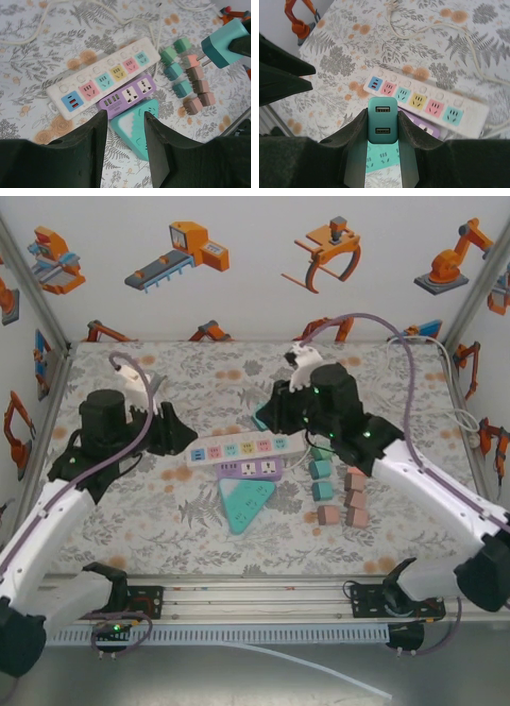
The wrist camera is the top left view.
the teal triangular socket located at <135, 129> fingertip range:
20.5 cm.
